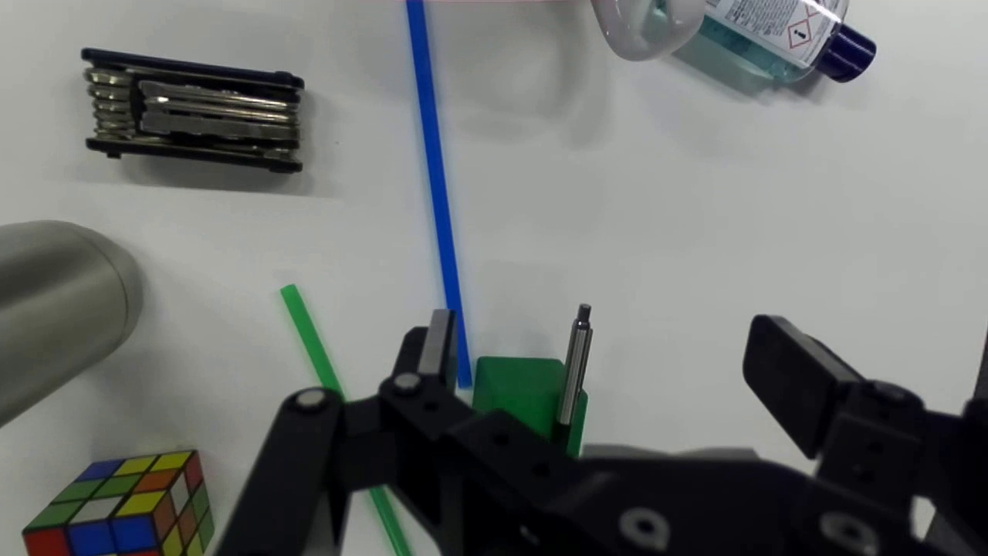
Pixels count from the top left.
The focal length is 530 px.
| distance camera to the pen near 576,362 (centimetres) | 25 |
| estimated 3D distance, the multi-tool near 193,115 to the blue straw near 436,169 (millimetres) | 111 |
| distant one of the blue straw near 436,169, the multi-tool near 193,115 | blue straw |
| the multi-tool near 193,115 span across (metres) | 0.04 |
